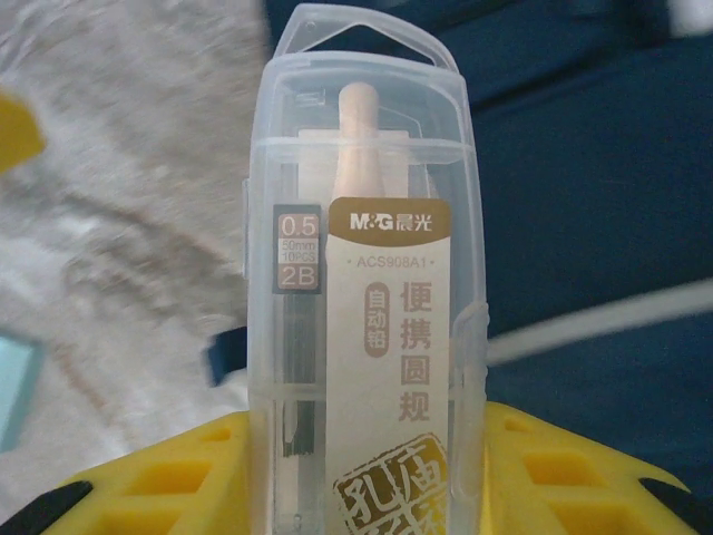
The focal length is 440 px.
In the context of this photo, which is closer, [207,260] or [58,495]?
[58,495]

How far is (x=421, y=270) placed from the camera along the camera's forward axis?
0.247 ft

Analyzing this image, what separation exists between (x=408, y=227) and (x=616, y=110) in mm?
157

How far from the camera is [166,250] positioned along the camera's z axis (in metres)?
0.314

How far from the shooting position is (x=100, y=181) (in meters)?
0.339

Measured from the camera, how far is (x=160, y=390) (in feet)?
0.973

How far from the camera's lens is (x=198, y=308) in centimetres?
29.9

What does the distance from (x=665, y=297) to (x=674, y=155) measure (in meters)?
0.056

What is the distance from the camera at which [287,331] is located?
0.077 meters

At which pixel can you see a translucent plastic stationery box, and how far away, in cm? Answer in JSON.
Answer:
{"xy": [372, 301], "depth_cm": 7.5}

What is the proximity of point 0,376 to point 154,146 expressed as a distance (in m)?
0.202

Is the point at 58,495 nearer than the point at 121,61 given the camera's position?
Yes

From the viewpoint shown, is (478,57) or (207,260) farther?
(207,260)

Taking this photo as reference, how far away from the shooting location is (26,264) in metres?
0.345

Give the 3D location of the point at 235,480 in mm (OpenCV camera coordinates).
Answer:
(-18, 32, 64)

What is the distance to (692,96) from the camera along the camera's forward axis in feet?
0.570

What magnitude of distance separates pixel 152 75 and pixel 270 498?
0.361 metres

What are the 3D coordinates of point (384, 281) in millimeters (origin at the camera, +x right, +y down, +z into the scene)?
(4, 2, 75)
